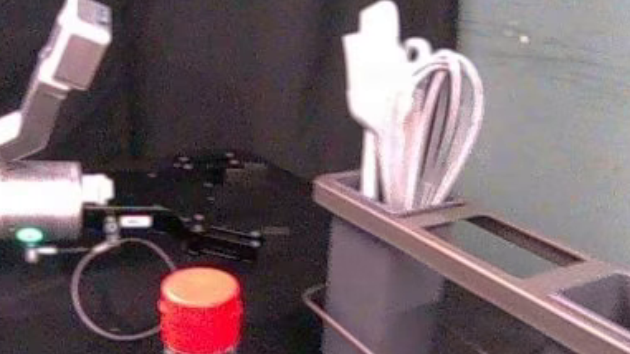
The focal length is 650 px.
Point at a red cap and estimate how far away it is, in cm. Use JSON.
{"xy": [199, 305], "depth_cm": 23.5}
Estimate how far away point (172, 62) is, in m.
0.895
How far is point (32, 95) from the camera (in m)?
0.394
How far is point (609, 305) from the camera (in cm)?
28.4
